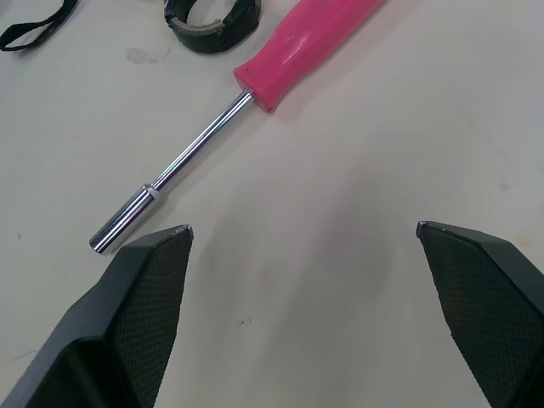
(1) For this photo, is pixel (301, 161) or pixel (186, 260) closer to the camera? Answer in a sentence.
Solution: Pretty sure it's pixel (186, 260).
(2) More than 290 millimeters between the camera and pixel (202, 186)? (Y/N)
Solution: N
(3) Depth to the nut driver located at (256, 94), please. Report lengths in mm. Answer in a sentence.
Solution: Its depth is about 138 millimeters.
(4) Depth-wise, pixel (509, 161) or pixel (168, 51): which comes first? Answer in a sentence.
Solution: Pixel (509, 161) is closer.
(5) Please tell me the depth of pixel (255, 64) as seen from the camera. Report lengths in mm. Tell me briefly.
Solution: Estimated at 137 millimeters.
